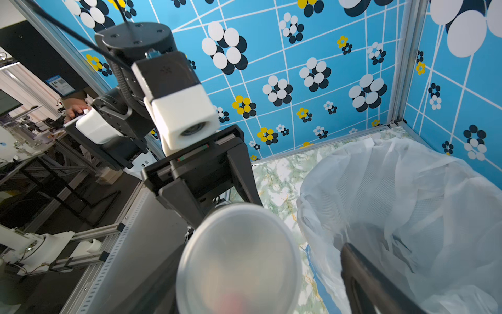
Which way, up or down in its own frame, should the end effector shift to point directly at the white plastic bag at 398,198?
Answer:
down
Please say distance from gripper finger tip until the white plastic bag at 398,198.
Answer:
36.1 centimetres
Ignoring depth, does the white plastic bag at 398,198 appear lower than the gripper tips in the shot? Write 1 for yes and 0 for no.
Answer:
0
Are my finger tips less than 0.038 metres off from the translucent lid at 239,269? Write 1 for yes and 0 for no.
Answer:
1
